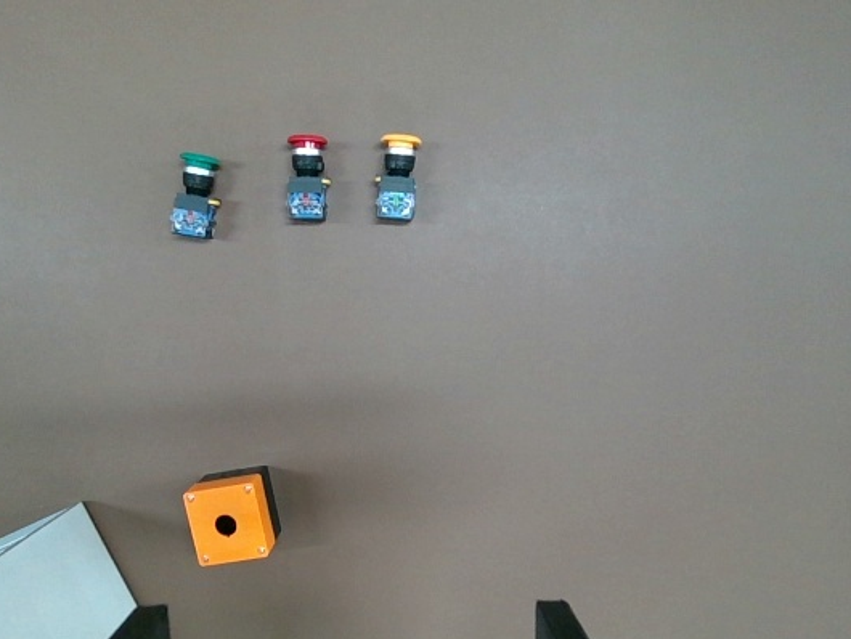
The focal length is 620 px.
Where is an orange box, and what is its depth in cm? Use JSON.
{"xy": [232, 506], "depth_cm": 61.0}
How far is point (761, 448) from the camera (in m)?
0.642
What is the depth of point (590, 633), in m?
0.684
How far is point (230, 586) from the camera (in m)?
0.691
